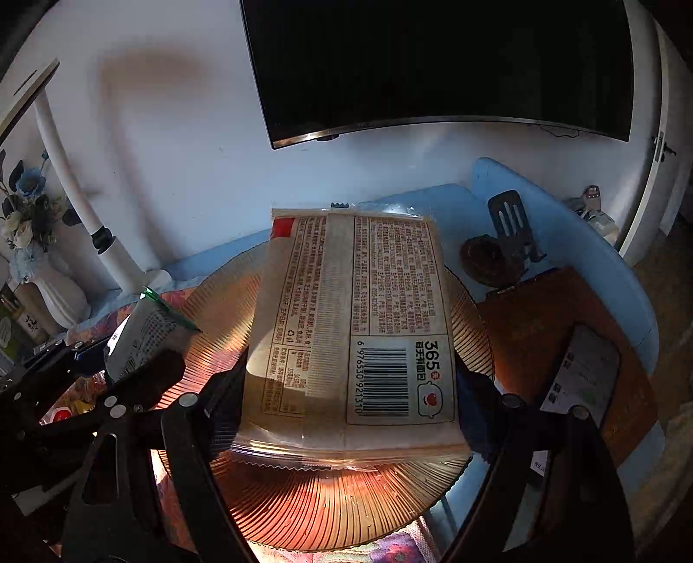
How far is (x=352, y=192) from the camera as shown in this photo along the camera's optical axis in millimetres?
442

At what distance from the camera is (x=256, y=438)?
79mm

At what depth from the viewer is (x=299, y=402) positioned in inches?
3.39

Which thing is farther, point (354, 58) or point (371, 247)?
point (354, 58)

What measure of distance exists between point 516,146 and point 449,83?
0.310m

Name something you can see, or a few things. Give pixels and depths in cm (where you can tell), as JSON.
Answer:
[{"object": "vase", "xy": [56, 294]}, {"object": "phone", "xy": [581, 377]}, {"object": "large tan bread packet", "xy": [351, 321], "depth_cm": 10.5}, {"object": "green packet", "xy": [147, 333], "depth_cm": 10.9}, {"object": "dark screen", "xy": [434, 64], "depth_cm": 22.5}]

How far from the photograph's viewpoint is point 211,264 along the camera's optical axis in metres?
0.399

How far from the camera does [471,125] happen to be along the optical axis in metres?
0.391

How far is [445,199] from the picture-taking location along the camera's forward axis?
438 millimetres

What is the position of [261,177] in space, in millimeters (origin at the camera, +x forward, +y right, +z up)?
(378, -131, 156)

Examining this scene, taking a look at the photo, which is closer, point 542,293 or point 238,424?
point 238,424

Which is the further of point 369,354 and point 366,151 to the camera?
point 366,151

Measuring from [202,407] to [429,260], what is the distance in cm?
11.2

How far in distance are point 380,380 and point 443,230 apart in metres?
0.333

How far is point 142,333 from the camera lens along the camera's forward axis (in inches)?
4.33

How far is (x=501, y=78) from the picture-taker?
24.4 cm

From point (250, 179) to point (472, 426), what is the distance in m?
0.411

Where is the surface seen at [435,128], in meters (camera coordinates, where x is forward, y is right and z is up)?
(0.387, 0.150, 0.255)
